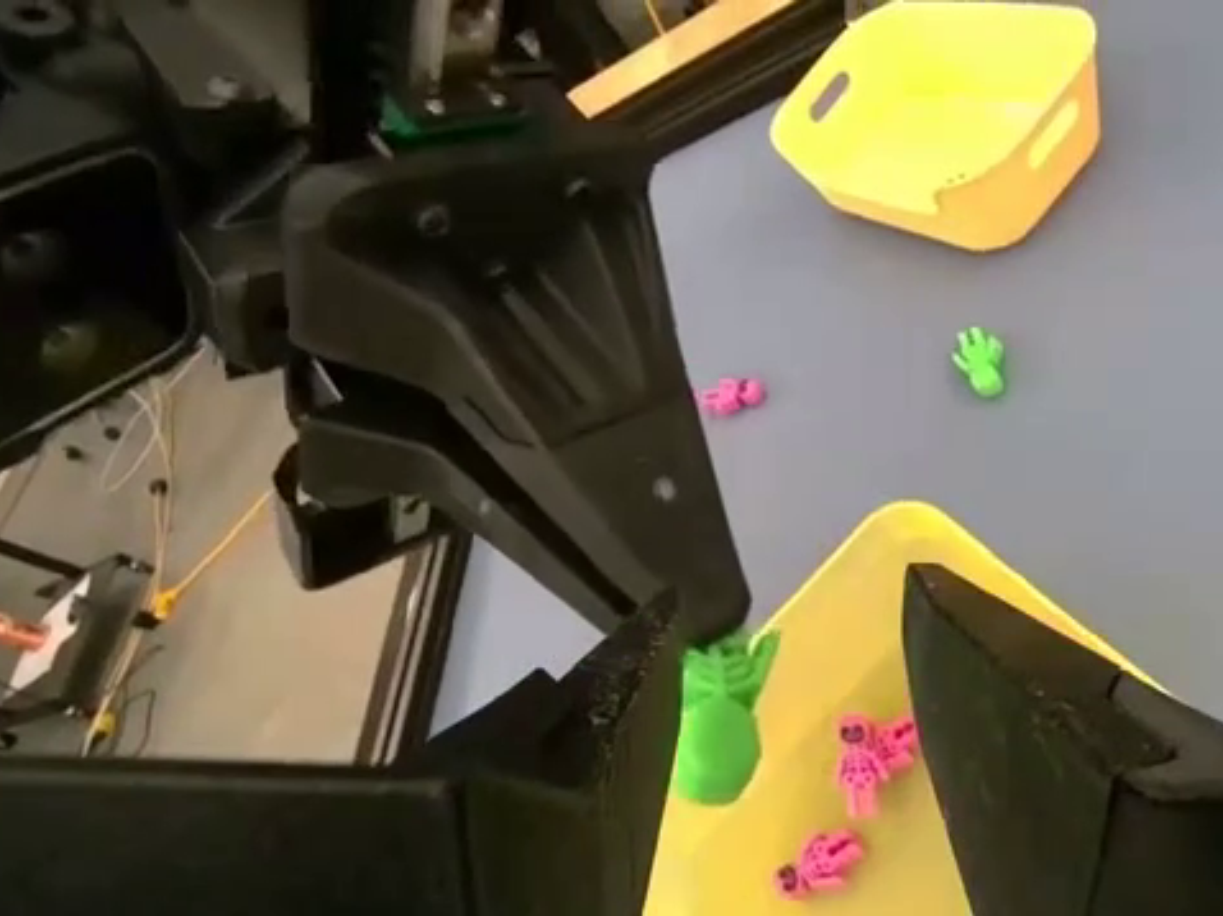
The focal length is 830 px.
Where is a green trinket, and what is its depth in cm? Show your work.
Pixel: (717, 717)
Opposite edges: (704, 801), (733, 632)
Span in pixels = √((733 - 704)² + (801 - 632)²) = 171 px
Physical span ≈ 2.3 cm
Depth = focal length × physical span / span in pixels = 830 × 2.3 / 171 = 11.2 cm
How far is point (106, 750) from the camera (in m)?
2.472
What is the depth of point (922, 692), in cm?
9.9
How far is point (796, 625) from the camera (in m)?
0.293
